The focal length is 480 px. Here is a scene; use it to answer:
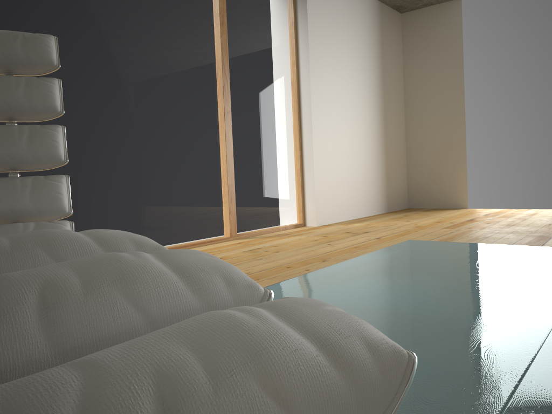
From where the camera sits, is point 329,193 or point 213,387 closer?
point 213,387

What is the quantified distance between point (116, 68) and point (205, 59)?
2.59 ft

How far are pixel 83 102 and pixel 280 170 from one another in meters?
1.90

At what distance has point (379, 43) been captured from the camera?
5.50 metres

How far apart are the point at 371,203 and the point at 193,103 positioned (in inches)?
102

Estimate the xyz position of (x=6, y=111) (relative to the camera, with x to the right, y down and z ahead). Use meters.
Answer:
(-0.78, -0.23, 1.38)

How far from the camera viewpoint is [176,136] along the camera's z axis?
3.34 metres

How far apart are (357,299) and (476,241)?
1635mm

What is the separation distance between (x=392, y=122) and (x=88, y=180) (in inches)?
155

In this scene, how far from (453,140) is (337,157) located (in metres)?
1.78

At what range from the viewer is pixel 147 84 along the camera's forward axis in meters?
3.16

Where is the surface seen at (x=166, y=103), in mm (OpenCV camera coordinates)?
(-752, -613, 3273)

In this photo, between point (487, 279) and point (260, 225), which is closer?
point (487, 279)

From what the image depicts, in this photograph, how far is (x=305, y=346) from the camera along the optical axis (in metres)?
0.31

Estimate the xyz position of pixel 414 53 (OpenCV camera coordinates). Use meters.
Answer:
(1.71, -1.73, 5.92)

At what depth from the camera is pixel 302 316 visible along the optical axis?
1.12 ft

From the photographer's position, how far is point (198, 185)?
3.49 metres

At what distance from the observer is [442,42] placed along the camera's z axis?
5.70m

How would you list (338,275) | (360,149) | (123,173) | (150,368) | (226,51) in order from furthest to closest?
(360,149), (226,51), (123,173), (338,275), (150,368)

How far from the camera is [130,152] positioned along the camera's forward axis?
3044mm

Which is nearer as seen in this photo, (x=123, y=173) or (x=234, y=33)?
(x=123, y=173)

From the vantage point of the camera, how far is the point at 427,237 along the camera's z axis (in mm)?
3387

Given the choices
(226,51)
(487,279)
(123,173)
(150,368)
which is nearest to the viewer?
(150,368)
